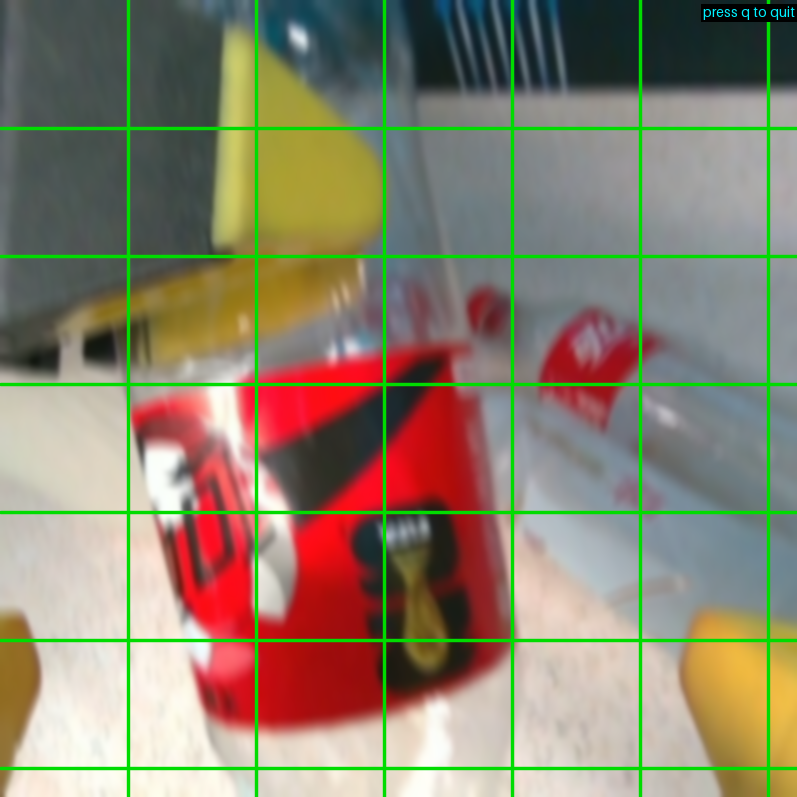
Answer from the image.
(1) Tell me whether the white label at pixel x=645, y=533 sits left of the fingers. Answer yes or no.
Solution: No
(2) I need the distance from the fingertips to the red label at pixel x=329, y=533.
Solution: 0.027 m
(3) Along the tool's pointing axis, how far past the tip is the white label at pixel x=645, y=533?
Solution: 0.147 m
